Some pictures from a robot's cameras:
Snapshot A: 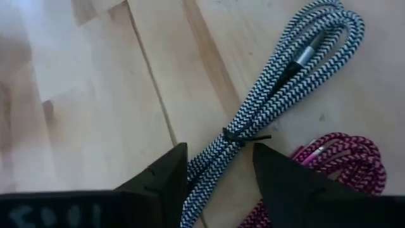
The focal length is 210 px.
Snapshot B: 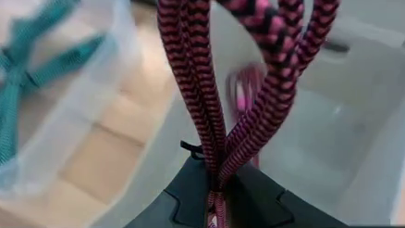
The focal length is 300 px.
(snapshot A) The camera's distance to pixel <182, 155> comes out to 8.6 cm.
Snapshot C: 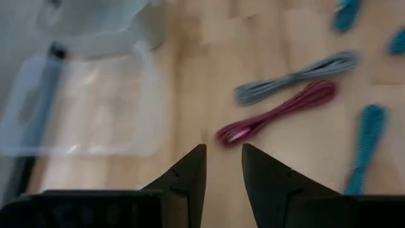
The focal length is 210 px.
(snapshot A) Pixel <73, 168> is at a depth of 10.7 cm.
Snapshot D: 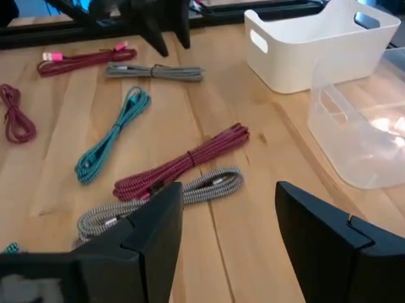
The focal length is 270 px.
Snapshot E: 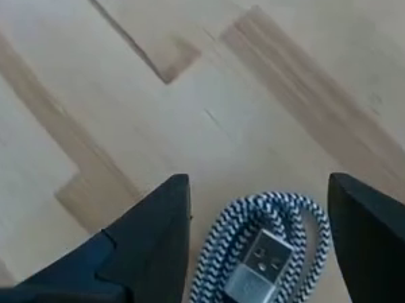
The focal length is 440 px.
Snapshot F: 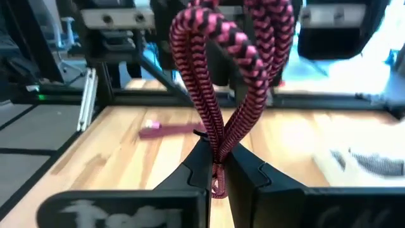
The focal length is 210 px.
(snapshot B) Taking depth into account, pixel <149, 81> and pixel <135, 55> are 3.2 cm apart.
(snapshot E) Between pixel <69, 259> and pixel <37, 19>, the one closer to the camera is pixel <69, 259>.
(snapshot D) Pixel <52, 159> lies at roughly 32.2 cm from the camera.
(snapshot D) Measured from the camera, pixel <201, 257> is 23.3 cm away.
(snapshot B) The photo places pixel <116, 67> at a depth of 28.2 cm.
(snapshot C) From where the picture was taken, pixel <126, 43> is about 32.3 cm away.
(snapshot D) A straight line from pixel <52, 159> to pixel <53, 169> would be 1.8 cm long.
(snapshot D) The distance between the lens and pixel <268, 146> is 32.2 cm.
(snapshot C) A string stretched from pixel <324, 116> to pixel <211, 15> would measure 24.1 cm.
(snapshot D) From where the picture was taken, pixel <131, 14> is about 36.2 cm away.
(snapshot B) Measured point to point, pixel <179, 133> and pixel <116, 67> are 9.1 cm apart.
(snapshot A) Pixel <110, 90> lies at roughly 11.1 cm from the camera.
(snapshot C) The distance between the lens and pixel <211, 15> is 35.0 cm.
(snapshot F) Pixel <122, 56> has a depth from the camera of 13.9 cm.
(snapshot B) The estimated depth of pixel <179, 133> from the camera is 25.3 cm.
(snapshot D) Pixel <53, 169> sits 31.0 cm from the camera.
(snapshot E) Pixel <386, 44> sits 14.7 cm from the camera.
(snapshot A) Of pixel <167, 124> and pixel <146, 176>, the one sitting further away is pixel <167, 124>.
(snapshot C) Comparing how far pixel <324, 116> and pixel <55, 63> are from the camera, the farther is pixel <55, 63>.
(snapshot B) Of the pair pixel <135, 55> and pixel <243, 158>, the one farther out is pixel <135, 55>.
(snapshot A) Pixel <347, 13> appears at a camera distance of 8.3 cm.
